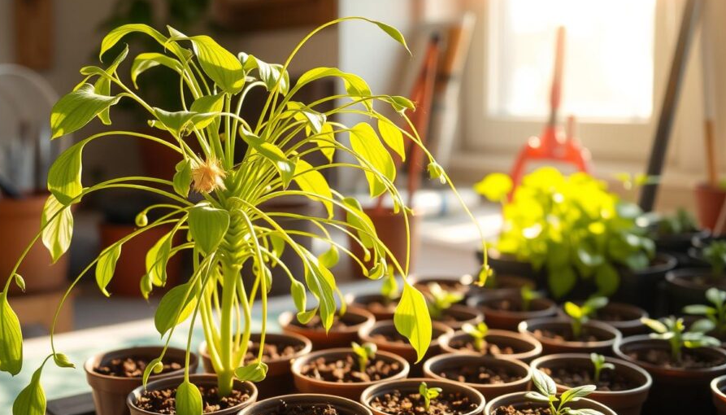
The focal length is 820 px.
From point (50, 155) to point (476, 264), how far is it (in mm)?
1241

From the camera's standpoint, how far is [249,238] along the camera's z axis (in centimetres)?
68

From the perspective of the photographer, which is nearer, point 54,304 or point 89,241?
point 54,304

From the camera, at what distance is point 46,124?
7.84 ft

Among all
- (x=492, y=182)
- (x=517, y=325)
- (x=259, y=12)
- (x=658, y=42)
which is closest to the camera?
(x=517, y=325)

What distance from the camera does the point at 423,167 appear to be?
208 centimetres

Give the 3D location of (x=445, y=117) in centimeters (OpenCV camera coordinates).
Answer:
(21, -23, 212)

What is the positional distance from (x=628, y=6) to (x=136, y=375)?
171 cm

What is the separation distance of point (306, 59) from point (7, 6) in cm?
124

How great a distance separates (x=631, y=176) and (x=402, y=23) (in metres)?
0.86

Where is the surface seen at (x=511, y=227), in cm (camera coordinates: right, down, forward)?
(23, 3, 126)

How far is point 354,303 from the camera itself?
3.53ft

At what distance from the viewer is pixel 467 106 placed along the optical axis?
2.51 m

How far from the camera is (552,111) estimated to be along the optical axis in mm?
1693

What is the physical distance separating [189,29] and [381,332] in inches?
88.6

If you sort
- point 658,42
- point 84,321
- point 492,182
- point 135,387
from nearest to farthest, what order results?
point 135,387, point 492,182, point 84,321, point 658,42

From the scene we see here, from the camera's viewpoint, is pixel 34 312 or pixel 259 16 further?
pixel 259 16

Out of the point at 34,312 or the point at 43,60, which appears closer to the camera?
the point at 34,312

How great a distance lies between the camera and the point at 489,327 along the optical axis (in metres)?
1.04

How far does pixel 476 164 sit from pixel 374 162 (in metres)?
1.74

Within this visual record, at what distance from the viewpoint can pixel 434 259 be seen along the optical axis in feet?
5.57

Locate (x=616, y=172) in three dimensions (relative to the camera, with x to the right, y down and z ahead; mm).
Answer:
(625, -87, 2015)

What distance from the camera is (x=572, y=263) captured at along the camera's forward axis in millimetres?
1147
